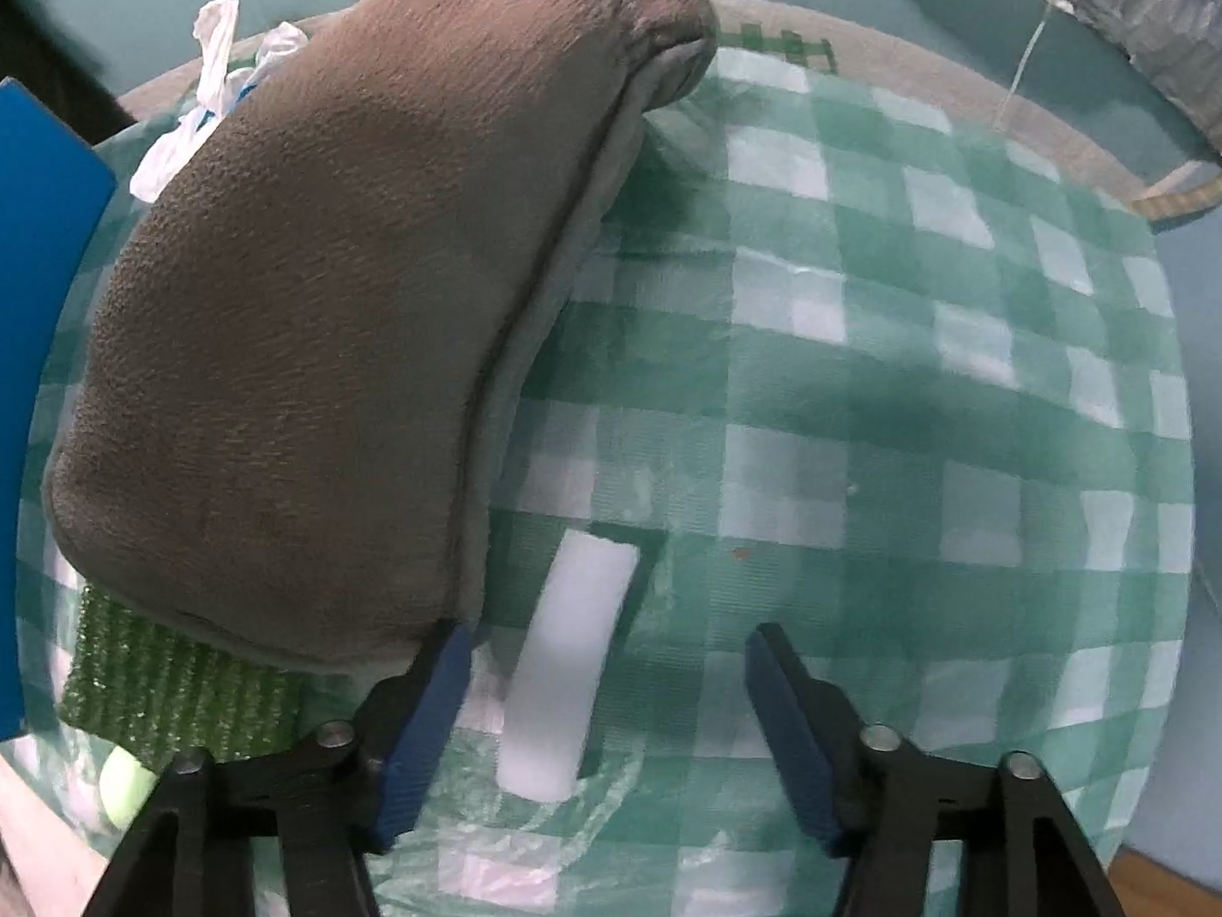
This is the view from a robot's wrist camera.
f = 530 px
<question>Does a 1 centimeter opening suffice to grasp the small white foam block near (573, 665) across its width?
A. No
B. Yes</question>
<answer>A. No</answer>
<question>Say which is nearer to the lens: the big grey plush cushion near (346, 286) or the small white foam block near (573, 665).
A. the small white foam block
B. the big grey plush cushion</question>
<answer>B. the big grey plush cushion</answer>
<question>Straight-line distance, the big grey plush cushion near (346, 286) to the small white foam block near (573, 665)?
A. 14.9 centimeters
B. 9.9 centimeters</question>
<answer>B. 9.9 centimeters</answer>
